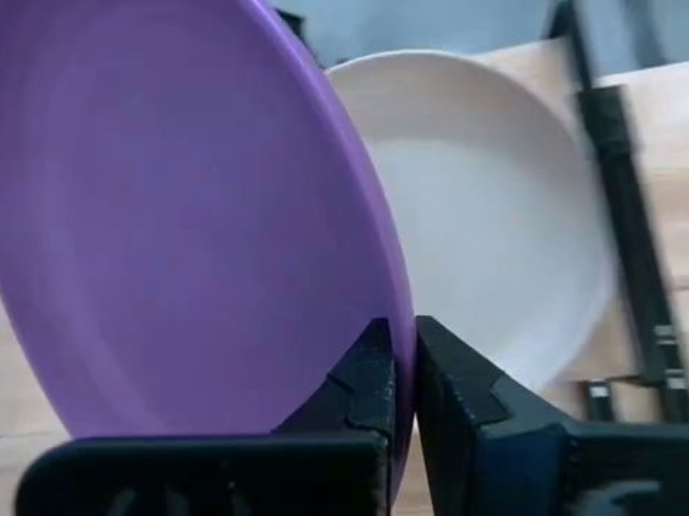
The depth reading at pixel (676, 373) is 339 mm.
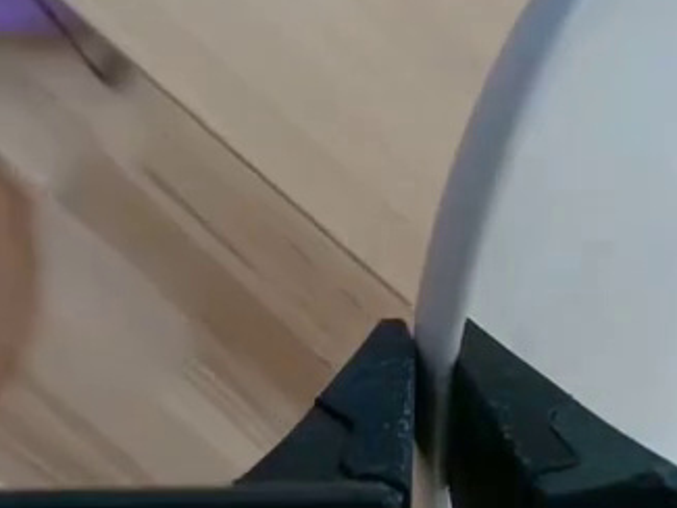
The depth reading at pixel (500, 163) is 89 mm.
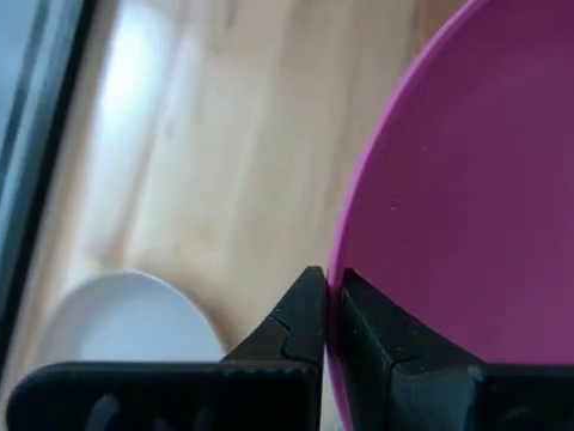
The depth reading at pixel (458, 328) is 129 mm.
